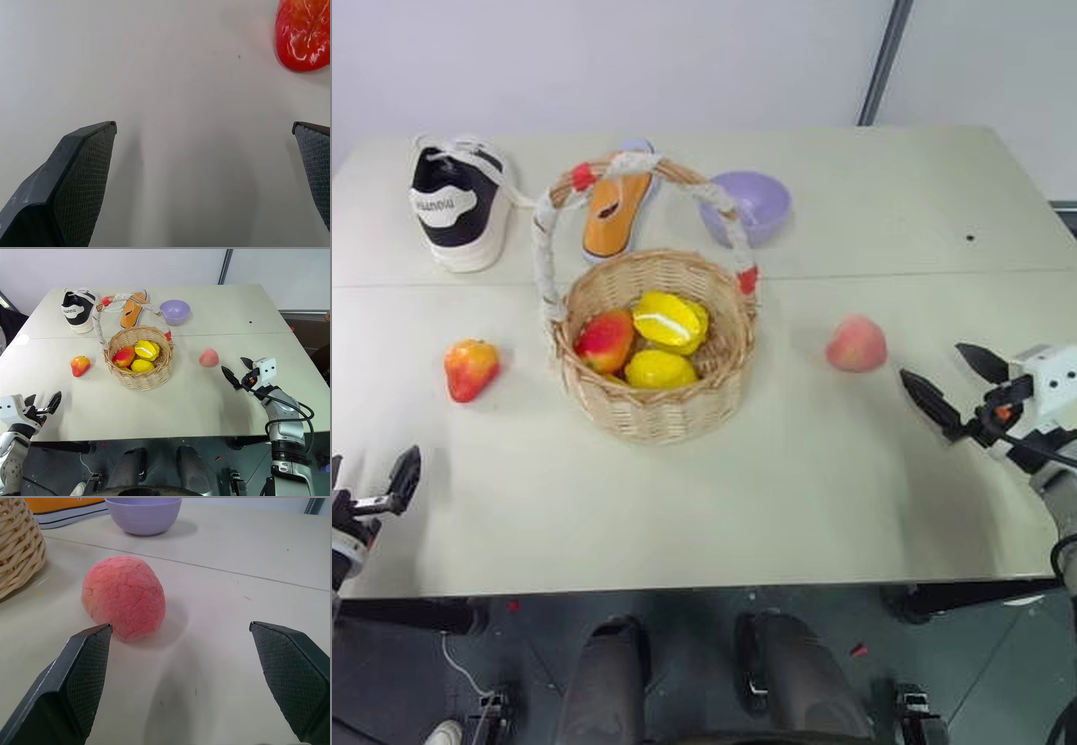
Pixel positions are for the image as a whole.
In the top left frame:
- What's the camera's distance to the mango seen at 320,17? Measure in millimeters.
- The mango seen at 320,17 sits about 146 millimeters away.
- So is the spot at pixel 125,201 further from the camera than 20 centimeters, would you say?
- Nope
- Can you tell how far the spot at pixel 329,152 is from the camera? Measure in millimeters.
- That's 76 millimeters.
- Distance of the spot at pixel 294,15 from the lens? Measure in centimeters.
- Somewhere near 15.3 centimeters.
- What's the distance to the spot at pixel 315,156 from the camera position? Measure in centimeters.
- 8.5 centimeters from the camera.
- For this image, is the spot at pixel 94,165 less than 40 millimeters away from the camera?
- Nope
